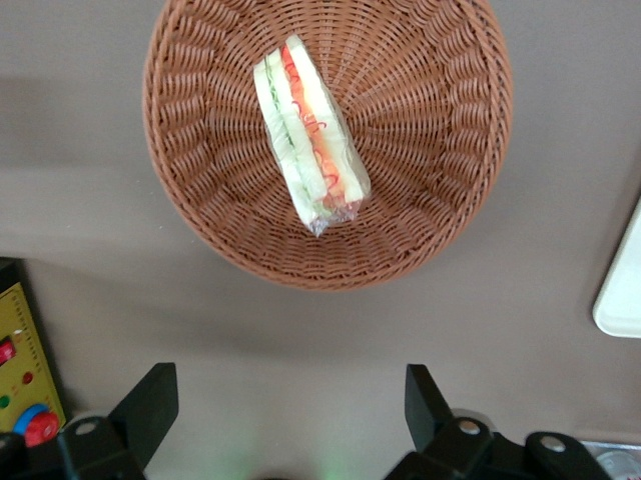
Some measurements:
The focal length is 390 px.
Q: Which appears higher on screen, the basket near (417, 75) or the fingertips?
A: The basket near (417, 75) is higher in the camera image.
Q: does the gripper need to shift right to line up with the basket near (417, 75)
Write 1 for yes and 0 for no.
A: 1
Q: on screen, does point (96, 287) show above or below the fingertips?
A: Point (96, 287) appears above the fingertips in the camera image.
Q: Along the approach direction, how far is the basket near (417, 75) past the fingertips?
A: 192 millimeters along the approach axis.
